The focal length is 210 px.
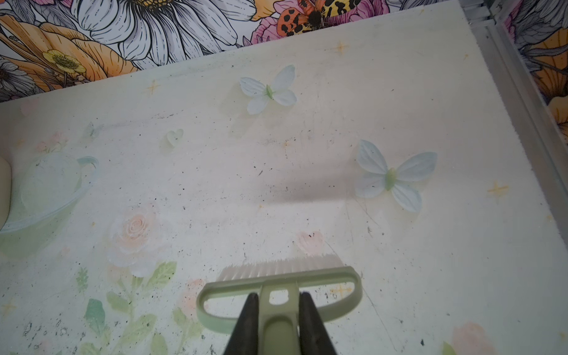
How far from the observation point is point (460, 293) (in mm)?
237

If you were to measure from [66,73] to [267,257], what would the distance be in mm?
593

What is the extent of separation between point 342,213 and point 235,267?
162mm

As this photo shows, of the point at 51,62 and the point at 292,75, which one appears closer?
the point at 292,75

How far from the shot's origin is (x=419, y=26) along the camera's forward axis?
0.37m

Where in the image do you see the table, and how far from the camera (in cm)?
[406,86], 33.5 cm

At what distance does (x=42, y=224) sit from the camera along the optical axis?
0.36 metres

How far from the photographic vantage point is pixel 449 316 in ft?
0.76

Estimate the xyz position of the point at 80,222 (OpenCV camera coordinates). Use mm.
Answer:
(-357, 74, 352)

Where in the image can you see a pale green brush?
[278, 276]

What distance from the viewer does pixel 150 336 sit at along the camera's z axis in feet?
0.90

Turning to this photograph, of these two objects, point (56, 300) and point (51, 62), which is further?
point (51, 62)

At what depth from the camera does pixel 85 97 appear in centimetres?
45.5

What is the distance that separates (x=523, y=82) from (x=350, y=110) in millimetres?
259

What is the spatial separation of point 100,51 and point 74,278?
410 millimetres

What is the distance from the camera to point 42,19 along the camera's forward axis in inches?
14.44

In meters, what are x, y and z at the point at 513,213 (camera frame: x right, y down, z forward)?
(0.276, 0.040, 0.256)

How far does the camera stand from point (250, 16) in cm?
39.3

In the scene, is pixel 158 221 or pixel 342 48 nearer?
pixel 158 221
